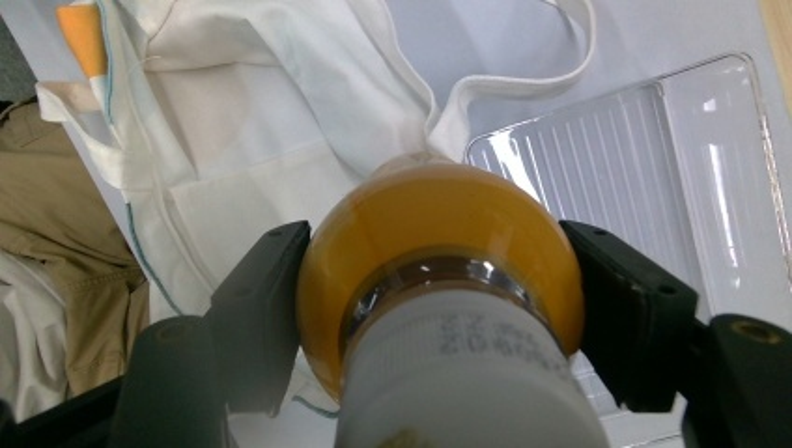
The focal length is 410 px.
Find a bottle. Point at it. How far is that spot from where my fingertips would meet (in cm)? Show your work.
Where the fingertips would meet: at (427, 247), depth ~ 11.2 cm
Bottle: at (441, 295), depth ~ 6.5 cm
Ahead = object depth - fingertip depth = 6.5 - 11.2 = -4.7 cm
Right of the fingertips ~ -0.1 cm
Down from the fingertips ~ 0.5 cm
Straight-line distance = sqrt(ahead**2 + right**2 + down**2) = sqrt((-4.7)**2 + (-0.1)**2 + 0.5**2) = 4.7 cm
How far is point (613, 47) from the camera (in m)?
0.28
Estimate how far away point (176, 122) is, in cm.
31.0
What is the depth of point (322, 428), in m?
0.36
